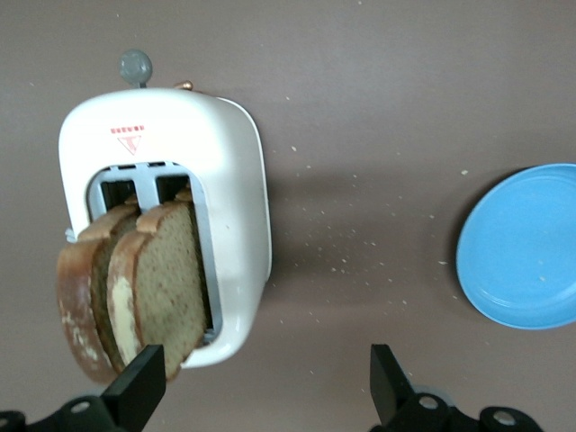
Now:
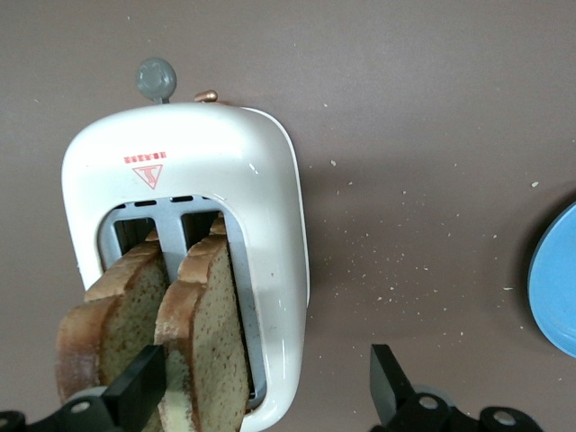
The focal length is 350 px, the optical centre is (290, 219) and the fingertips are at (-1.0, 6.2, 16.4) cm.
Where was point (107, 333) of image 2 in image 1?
[97, 263]
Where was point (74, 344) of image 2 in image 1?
[71, 269]
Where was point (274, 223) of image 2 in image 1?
[230, 186]
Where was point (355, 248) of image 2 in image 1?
[312, 224]
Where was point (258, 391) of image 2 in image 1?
[213, 333]
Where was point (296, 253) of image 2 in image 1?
[253, 215]
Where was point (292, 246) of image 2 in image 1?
[247, 207]
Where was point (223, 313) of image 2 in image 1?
[173, 260]
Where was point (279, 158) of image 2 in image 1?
[240, 138]
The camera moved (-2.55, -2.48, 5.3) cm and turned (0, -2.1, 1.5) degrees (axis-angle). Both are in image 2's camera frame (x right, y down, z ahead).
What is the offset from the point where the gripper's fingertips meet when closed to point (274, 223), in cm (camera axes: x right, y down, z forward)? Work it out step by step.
Same point in image 1: (230, 186)
Lens distortion: small
Without the rotation = (230, 186) rotated by (0, 2.1, -1.5) degrees = (242, 188)
Shift in y = 188 - 223 = -35 px
Pixels from centre = 188 - 219 = -31 px
Depth = (focal length × move down - pixels from centre × move ahead) / shift = (350 × (-2.48) - (-31) × 5.3) / (-35) = (-868 - (-164.3)) / (-35) = -703.7 / (-35) = 20.1 cm
Right of the camera = (x - centre x) × depth / focal length = (274 - 290) × 20.1 / 350 = -0.9 cm
Down from the camera = (y - centre y) × depth / focal length = (223 - 219) × 20.1 / 350 = 0.2 cm
From the fingertips = (right, down, depth) - fingertips = (-0.9, 0.2, 20.1) - (-1.0, 6.2, 16.4) = (0.1, -6.0, 3.7) cm
Would the fingertips close on that exact spot? no
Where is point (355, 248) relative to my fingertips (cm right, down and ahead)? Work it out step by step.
Same point in image 1: (312, 224)
Lens distortion: small
Without the rotation = (312, 224) rotated by (0, 2.1, -1.5) degrees = (325, 223)
Shift in x = 325 - 355 = -30 px
Pixels from centre = 325 - 290 = 35 px
Depth = (focal length × move right - pixels from centre × move ahead) / shift = (350 × (-2.55) - 35 × 5.3) / (-30) = (-892.5 - 185.5) / (-30) = -1078 / (-30) = 35.9 cm
Right of the camera = (x - centre x) × depth / focal length = (355 - 290) × 35.9 / 350 = 6.7 cm
Down from the camera = (y - centre y) × depth / focal length = (248 - 219) × 35.9 / 350 = 3.0 cm
From the fingertips = (right, down, depth) - fingertips = (6.7, 3.0, 35.9) - (-1.0, 6.2, 16.4) = (7.7, -3.2, 19.5) cm
Would the fingertips close on that exact spot? no
